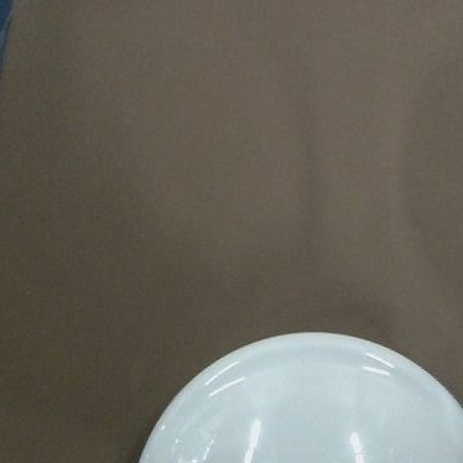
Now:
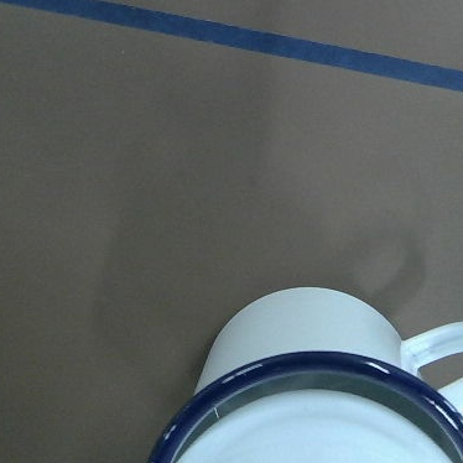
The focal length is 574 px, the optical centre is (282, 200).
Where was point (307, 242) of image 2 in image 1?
out of view
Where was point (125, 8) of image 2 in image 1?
out of view
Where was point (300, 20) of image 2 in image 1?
out of view
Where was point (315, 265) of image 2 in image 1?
out of view
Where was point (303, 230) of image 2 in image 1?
out of view
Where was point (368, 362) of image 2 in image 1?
out of view
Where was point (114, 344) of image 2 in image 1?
[439, 296]
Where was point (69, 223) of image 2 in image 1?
[348, 123]
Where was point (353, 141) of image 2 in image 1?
out of view
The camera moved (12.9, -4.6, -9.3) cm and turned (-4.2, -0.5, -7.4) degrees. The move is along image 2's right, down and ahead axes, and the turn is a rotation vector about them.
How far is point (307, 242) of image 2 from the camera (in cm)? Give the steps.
Same point in image 1: out of view, so can't triangulate
Depth ≈ 27.5 cm
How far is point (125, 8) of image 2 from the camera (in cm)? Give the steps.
Same point in image 1: out of view, so can't triangulate
Depth ≈ 27.2 cm
